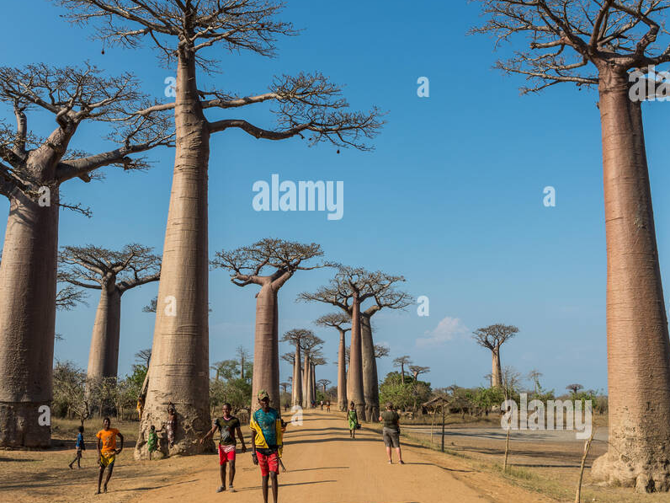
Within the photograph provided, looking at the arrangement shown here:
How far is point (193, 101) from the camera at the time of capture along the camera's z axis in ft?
49.2

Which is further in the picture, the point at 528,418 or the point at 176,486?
the point at 528,418

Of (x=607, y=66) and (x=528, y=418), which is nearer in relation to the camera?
(x=607, y=66)

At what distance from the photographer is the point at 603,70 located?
1298 cm

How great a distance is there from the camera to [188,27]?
48.8ft

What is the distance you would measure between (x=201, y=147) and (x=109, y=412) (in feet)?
58.0

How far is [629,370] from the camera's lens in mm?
11284

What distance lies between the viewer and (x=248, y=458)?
12742mm

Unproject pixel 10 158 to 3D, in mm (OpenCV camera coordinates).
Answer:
(-8663, -2463, 15585)

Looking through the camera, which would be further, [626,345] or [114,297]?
[114,297]

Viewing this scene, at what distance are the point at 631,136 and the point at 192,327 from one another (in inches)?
395

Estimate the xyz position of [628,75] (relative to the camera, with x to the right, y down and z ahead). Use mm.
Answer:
(5957, -3598, 12689)

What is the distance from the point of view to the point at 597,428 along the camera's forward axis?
125 feet

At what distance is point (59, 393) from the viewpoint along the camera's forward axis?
27.3 m

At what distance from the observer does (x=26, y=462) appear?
13.3 meters

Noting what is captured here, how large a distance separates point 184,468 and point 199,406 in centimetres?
207

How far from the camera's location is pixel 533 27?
13.3 m

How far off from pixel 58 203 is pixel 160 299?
5171 mm

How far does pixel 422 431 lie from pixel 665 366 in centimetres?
2068

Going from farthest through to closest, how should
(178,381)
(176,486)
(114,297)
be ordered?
1. (114,297)
2. (178,381)
3. (176,486)

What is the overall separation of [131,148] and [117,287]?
1417 cm

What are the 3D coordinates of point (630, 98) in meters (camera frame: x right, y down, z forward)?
(5.96, -3.09, 12.60)

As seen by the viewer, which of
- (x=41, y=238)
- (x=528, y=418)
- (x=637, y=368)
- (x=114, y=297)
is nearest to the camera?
(x=637, y=368)
